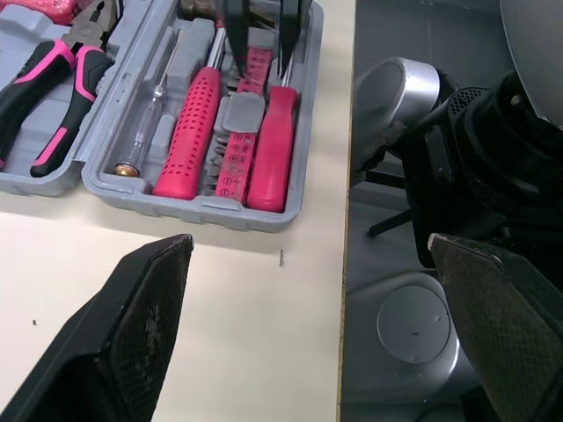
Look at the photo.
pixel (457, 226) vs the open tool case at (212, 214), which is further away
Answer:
pixel (457, 226)
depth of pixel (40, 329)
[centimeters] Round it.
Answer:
17 centimeters
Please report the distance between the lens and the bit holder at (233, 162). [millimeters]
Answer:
208 millimeters
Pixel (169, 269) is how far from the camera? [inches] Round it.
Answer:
3 inches
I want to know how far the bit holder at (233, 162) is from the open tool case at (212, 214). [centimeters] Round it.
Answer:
4 centimeters
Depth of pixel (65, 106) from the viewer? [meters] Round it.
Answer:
0.22 meters
